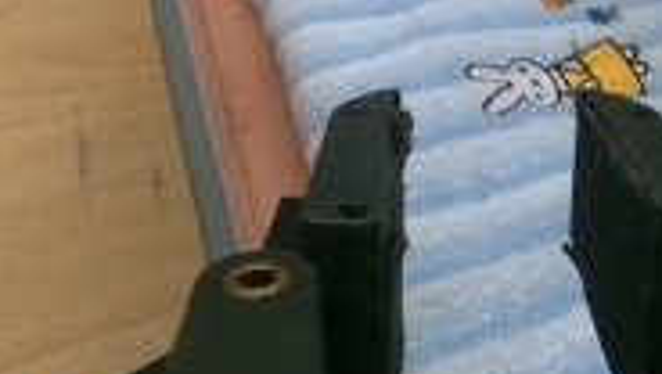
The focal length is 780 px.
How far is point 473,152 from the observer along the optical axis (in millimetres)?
212

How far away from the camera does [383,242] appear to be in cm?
7.7

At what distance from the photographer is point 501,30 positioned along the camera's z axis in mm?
237

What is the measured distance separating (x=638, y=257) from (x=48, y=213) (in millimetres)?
194

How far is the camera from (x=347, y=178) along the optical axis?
85mm

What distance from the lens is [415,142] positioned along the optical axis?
21.4cm

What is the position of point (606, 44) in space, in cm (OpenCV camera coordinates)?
(8.7, -4.5, 23.7)

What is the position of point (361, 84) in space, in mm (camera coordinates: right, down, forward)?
(9, -30, 225)

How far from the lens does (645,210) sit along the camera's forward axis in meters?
0.077

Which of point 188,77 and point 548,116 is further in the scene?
point 548,116

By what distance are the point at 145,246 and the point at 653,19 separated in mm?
173

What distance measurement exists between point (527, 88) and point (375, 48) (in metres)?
0.047

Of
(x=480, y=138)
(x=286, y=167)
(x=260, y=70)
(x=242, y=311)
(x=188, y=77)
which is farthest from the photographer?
(x=260, y=70)

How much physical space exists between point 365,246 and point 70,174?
187 millimetres

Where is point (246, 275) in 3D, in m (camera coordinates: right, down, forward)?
(-0.008, 0.008, 0.074)

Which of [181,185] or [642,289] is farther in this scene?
[181,185]

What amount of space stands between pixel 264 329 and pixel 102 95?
0.210 metres

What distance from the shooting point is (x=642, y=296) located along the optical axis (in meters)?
0.078

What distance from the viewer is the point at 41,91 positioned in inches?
10.31

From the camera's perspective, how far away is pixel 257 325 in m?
0.067

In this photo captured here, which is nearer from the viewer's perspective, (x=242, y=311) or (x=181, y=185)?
(x=242, y=311)

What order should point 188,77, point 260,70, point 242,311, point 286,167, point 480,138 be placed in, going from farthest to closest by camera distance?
point 260,70, point 286,167, point 480,138, point 188,77, point 242,311

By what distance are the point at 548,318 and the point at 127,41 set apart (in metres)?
0.170
